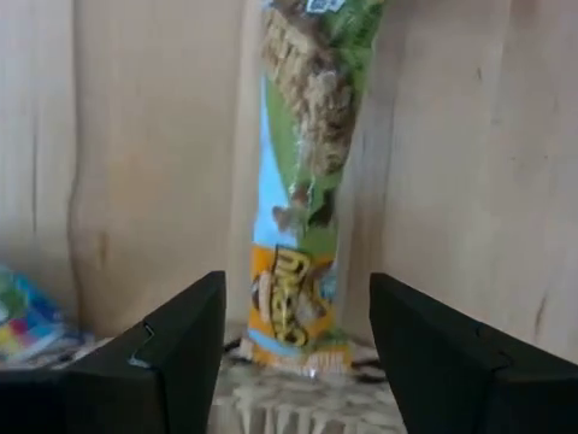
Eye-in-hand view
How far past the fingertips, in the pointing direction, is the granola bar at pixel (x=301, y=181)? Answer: In the pointing direction, the distance still to close between the jaws and the granola bar at pixel (x=301, y=181) is 1.3cm.
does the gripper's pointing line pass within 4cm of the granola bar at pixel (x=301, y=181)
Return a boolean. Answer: True
